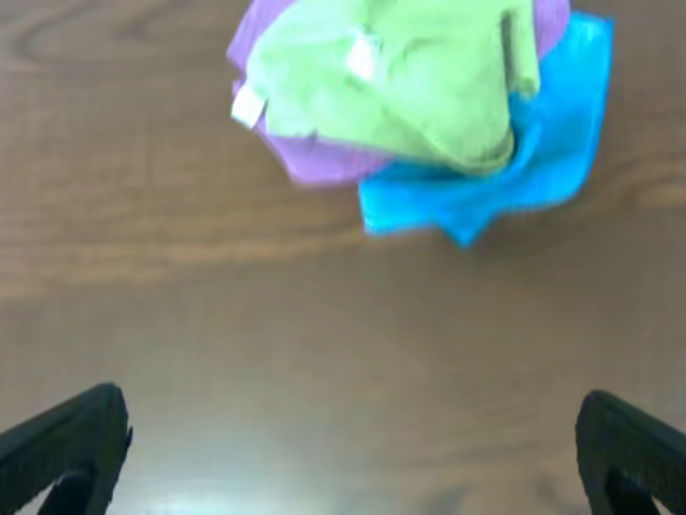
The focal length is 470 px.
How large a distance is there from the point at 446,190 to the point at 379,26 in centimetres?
13.2

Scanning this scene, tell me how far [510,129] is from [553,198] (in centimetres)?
6.2

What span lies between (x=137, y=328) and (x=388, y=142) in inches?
9.43

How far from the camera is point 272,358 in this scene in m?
0.347

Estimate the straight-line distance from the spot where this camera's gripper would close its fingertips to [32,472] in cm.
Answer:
5.4

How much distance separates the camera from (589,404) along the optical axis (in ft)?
0.303

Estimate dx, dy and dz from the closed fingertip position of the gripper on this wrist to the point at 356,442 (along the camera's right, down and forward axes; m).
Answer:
(0.009, 0.096, 0.233)

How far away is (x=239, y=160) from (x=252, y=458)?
0.767ft

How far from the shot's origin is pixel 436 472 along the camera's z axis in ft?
1.050

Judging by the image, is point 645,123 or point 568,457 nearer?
point 568,457

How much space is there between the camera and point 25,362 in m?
0.354

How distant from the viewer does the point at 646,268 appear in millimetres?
352

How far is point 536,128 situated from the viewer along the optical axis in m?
0.354

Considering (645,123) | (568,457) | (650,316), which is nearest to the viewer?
(568,457)

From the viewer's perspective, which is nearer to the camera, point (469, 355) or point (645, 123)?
point (469, 355)

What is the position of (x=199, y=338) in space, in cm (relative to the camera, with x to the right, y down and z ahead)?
(-10.9, 6.1, 35.3)

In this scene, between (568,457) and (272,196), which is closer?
(568,457)

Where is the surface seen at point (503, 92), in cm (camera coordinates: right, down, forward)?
(12.2, -12.5, 34.8)

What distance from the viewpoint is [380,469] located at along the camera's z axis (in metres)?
0.322

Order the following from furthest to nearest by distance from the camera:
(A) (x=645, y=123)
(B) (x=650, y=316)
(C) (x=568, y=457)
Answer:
(A) (x=645, y=123), (B) (x=650, y=316), (C) (x=568, y=457)

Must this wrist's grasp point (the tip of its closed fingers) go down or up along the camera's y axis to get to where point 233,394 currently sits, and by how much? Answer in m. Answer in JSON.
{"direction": "down", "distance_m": 0.066}

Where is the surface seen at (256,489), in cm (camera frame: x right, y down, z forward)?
(-6.0, 16.2, 32.3)

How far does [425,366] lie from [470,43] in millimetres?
243

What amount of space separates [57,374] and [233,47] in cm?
30.6

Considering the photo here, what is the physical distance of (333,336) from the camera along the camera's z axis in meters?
0.349

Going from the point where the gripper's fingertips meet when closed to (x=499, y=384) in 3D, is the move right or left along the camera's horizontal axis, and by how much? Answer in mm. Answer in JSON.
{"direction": "right", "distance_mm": 113}

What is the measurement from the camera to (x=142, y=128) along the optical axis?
0.405 metres
